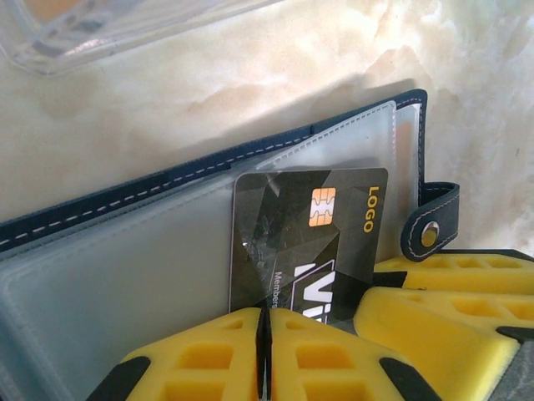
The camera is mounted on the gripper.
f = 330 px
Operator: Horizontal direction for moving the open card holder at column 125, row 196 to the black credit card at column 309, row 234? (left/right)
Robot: right
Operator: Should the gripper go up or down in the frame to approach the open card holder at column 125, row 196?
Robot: up
